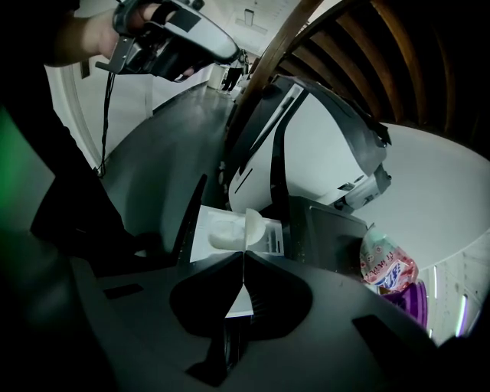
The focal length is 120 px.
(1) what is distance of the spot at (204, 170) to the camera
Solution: About 121.0 centimetres.
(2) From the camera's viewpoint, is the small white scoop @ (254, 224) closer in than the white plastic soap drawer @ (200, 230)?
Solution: Yep.
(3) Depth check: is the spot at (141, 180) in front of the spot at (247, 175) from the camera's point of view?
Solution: Nope.
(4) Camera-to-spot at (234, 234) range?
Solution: About 19.3 centimetres.
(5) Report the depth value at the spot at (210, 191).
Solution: About 110.3 centimetres.
